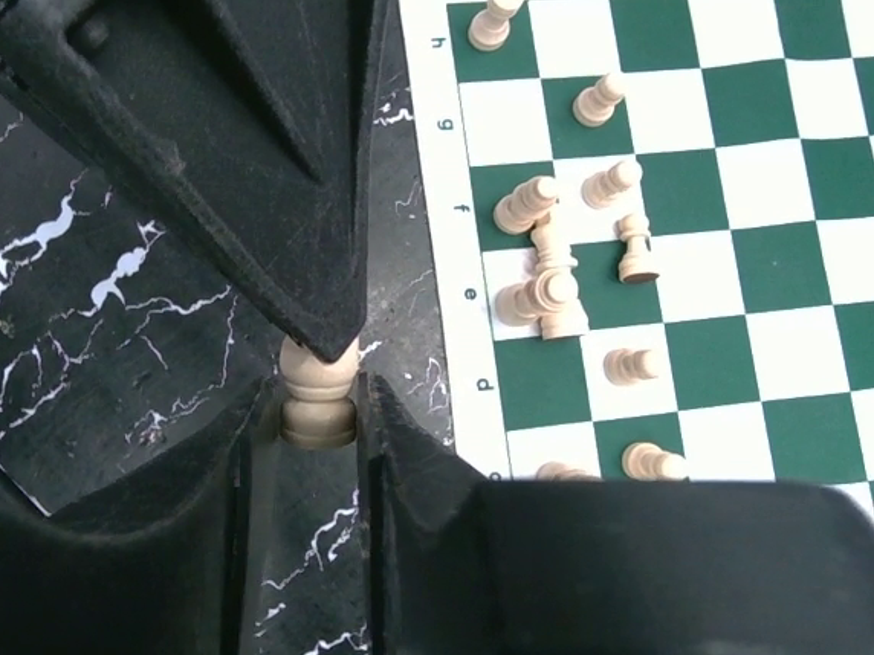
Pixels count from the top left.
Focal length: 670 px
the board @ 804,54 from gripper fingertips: 291 mm
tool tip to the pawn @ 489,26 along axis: 183 mm
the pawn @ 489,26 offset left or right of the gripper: 68 mm right
